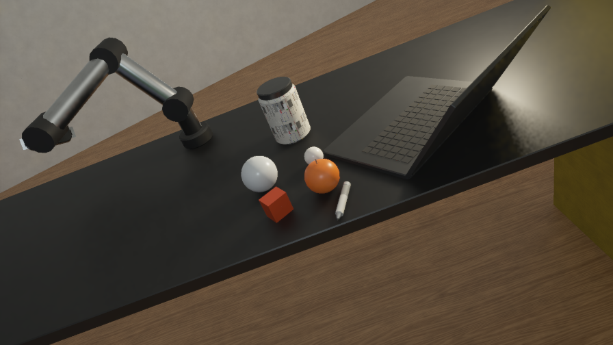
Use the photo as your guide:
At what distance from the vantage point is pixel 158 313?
197.3cm

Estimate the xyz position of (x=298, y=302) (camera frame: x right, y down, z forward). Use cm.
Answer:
(-3.3, 53.9, 175.8)

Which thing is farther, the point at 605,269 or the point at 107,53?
the point at 605,269

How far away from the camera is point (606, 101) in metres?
0.756

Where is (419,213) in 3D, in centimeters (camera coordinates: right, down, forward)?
(51.4, 18.8, 192.7)

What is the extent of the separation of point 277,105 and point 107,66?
1.398 ft

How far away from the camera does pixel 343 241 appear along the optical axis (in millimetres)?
1949

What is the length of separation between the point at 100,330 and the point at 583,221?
2.119 meters

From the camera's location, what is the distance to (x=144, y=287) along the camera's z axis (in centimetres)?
77.0

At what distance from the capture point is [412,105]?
0.932m

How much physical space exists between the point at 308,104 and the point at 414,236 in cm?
95.9

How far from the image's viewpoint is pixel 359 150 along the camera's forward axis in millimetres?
865

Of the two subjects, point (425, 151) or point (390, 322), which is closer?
point (425, 151)

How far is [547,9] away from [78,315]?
0.983 metres

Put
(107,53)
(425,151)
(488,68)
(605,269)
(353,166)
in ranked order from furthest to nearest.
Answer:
(605,269) → (107,53) → (353,166) → (425,151) → (488,68)

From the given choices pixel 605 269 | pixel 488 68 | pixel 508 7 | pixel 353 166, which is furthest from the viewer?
pixel 605 269

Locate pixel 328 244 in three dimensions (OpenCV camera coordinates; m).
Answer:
(0.100, 0.331, 1.966)

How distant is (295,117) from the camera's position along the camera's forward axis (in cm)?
95.8

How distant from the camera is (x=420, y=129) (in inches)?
33.56

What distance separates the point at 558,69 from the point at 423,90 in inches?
10.67

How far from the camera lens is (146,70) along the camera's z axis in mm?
1052

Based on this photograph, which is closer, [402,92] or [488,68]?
[488,68]

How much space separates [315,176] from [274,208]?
0.095m
